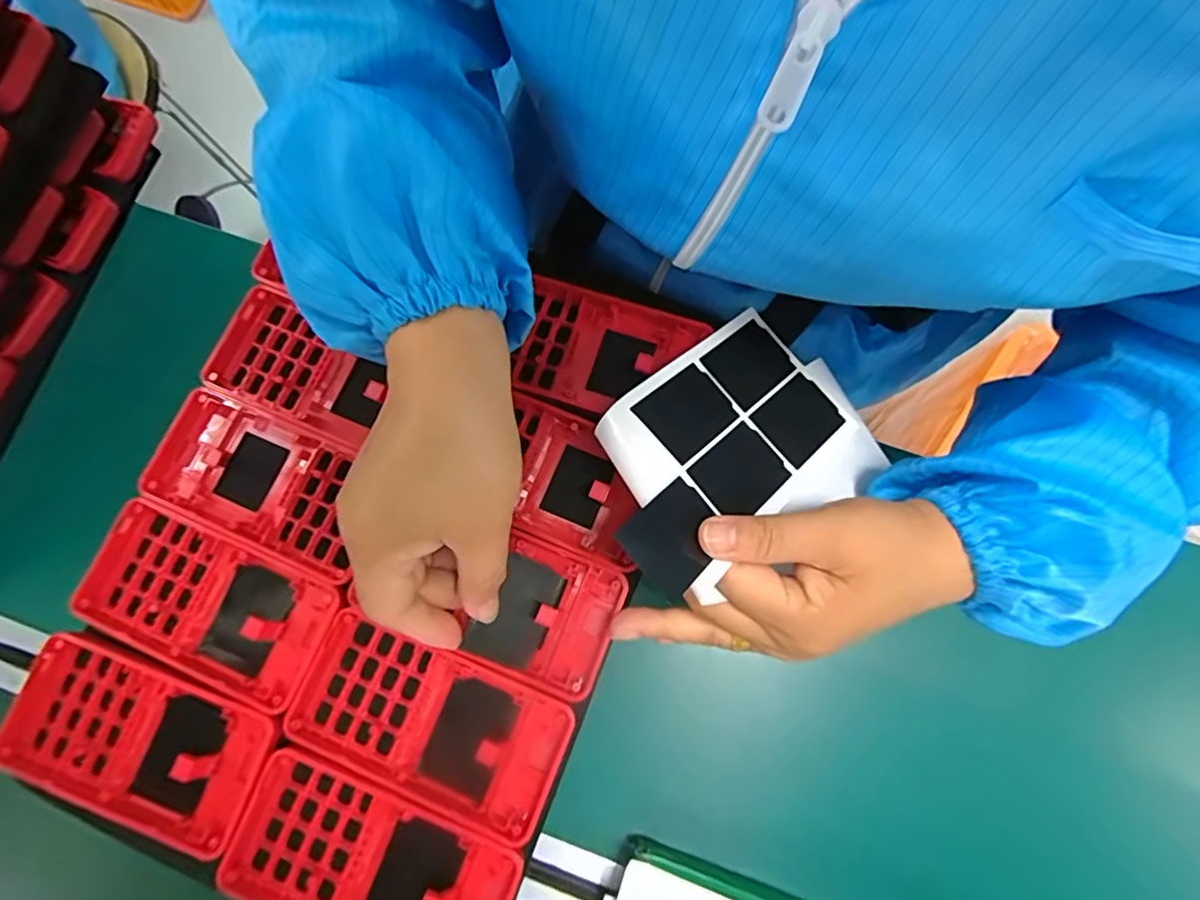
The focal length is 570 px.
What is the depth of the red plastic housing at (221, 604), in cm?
27.2
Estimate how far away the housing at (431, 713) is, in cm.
26.0
